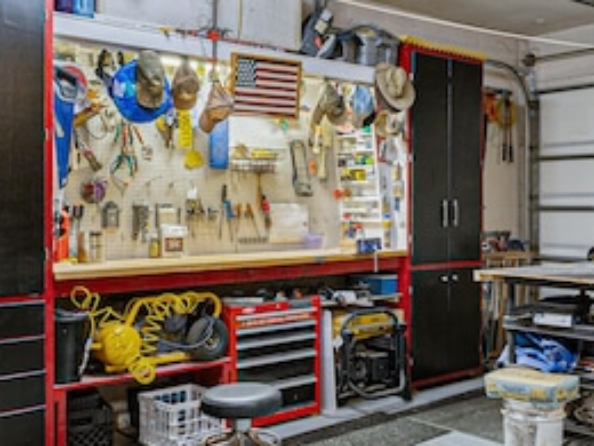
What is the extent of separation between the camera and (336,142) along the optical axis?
212 inches

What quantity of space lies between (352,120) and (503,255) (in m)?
2.03

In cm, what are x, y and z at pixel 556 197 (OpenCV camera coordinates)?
(246, -24, 673)

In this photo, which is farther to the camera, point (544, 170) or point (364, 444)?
point (544, 170)

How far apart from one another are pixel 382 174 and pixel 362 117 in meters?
0.45

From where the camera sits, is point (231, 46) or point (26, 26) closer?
point (26, 26)

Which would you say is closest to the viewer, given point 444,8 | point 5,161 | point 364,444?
point 5,161

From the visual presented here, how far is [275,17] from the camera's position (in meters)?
4.64

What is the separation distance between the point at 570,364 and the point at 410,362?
1.49 m

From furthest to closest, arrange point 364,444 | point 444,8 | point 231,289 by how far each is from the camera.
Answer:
point 444,8
point 231,289
point 364,444

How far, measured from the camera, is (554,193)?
6750mm

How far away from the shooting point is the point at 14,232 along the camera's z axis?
348 centimetres

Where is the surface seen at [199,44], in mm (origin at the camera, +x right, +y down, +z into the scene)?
(-571, -1067, 4314)

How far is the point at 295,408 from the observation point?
4534 millimetres

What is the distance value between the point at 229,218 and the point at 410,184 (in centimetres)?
134

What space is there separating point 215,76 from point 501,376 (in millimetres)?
2406

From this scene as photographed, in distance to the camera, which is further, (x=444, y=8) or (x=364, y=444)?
(x=444, y=8)

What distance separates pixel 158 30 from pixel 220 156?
0.92m

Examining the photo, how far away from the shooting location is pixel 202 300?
4.31m

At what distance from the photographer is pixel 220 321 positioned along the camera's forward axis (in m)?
4.22

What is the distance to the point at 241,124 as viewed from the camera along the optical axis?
16.0ft

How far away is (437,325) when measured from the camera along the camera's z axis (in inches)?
212

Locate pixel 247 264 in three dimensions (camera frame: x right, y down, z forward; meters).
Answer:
(-0.29, 0.24, 4.37)
